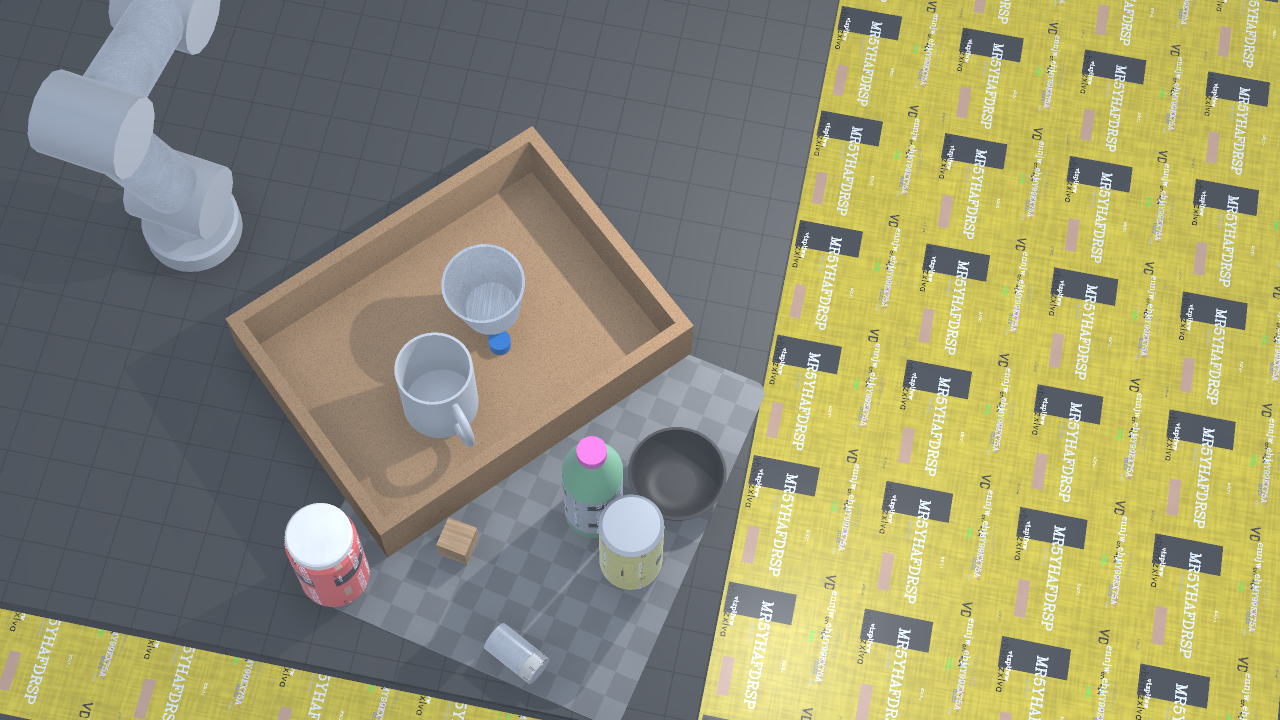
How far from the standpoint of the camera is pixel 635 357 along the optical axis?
7.280 ft

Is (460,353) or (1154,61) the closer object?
(460,353)

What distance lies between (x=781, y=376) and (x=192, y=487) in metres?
1.088

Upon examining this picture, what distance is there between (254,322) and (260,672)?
80.7 centimetres

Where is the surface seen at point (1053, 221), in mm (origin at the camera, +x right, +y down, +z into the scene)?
(628, -210, 3178)

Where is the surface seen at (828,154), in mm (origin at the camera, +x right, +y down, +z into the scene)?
(290, -316, 3220)

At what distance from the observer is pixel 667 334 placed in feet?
7.315

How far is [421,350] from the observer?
222.7cm

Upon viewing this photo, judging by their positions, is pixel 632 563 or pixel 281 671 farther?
pixel 281 671

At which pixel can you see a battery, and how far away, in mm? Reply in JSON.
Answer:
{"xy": [516, 653], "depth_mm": 2136}

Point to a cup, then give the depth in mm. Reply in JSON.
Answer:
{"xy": [484, 287], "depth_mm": 2303}

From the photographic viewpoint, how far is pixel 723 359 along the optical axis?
90.61 inches

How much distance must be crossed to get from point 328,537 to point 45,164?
0.630 m

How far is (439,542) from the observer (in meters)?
2.181

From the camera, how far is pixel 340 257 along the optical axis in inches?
89.05

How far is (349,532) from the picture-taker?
207.4 centimetres

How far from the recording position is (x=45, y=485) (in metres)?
2.237

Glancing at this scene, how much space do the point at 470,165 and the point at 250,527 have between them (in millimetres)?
461

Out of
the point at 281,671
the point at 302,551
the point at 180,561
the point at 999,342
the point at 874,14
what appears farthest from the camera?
the point at 874,14
